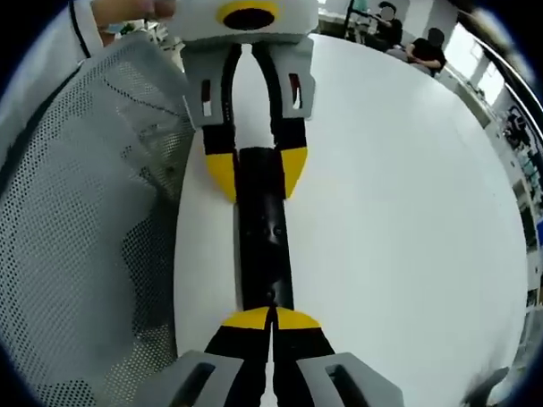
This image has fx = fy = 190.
Q1. Based on this photo, what's the distance between pixel column 237, row 306 and pixel column 216, row 327? Give it in millimetres.
A1. 26

Q2. If you measured from the camera, would pixel column 216, row 327 or pixel column 317, row 152 be closer?
A2. pixel column 216, row 327

Q3. camera to pixel column 237, row 306 distance pls
Give it in millimetres.
A3. 130

